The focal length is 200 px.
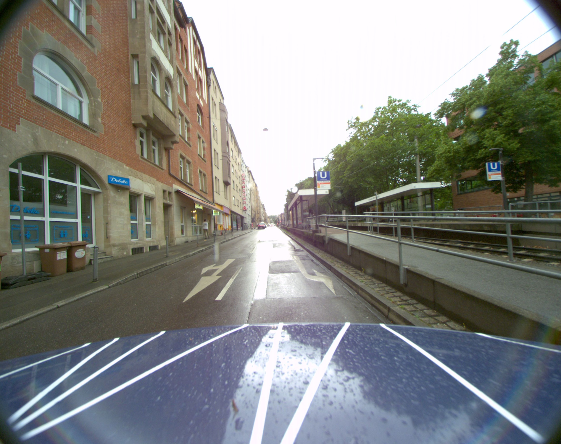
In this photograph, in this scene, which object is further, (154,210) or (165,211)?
(165,211)

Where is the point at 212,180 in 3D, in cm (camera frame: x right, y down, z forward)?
(-795, -501, 2258)

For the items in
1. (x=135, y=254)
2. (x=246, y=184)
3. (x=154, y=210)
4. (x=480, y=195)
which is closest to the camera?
(x=135, y=254)

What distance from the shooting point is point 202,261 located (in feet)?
29.8

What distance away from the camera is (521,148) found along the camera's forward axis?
13.6 m

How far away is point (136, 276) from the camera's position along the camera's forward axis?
5925 mm

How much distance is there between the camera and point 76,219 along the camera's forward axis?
275 inches

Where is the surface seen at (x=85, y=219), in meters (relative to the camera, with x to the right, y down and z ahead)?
(-7.91, -0.21, 7.95)

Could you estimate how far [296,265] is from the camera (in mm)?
7510

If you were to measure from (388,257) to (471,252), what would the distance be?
672 centimetres

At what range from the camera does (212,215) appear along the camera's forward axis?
71.5ft

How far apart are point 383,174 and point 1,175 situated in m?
35.2

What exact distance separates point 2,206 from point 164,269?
414cm

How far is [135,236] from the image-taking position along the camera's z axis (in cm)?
1004

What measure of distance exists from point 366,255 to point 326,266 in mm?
1627

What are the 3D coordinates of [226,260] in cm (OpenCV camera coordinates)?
(-249, 165, 893)

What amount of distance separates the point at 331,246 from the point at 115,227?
9.05 metres

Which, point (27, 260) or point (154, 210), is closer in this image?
point (27, 260)

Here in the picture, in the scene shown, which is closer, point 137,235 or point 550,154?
point 137,235

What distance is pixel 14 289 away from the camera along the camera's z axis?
15.1ft

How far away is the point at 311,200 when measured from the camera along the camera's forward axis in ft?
56.3

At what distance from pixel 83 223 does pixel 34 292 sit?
159 inches

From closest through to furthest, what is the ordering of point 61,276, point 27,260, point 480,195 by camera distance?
point 27,260 → point 61,276 → point 480,195
